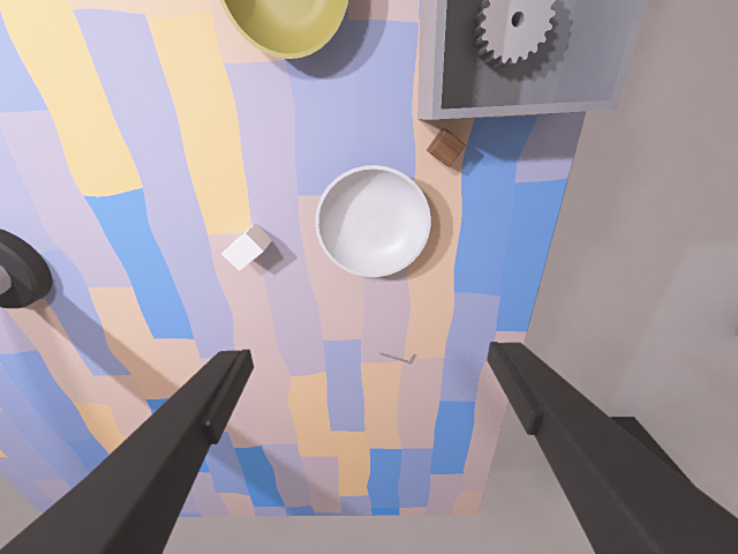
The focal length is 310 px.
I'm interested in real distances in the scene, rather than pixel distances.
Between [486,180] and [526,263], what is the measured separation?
104 millimetres

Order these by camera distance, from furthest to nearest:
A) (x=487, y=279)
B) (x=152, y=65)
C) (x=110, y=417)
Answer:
(x=110, y=417) > (x=487, y=279) > (x=152, y=65)

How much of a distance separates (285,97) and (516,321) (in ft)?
1.10

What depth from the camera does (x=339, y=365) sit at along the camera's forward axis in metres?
0.40

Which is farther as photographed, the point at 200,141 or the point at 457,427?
the point at 457,427

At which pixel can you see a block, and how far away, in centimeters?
[247,247], 28.8 centimeters

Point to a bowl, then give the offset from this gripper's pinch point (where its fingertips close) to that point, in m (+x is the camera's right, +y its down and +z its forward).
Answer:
(373, 221), offset (0.004, -0.079, 0.206)

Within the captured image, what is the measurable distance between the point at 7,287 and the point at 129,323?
111mm

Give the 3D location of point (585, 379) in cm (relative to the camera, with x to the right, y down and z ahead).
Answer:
(108.8, 51.4, 153.5)

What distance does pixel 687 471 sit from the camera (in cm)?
189.2

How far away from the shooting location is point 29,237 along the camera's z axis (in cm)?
31.6

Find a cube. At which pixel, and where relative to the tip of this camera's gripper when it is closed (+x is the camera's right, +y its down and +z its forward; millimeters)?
[445, 147], offset (63, -132, 158)

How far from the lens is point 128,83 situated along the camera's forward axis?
0.828 ft

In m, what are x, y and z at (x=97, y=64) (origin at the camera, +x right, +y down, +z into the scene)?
(-0.219, -0.172, 0.246)

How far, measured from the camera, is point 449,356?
1.269 ft

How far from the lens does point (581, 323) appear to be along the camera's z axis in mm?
1378

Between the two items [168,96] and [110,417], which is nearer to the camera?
[168,96]

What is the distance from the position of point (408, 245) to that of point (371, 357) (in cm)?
16.3

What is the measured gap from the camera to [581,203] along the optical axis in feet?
3.70

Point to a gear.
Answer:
(506, 36)

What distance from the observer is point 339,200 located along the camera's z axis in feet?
0.94

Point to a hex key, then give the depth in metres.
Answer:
[398,358], 0.387 metres
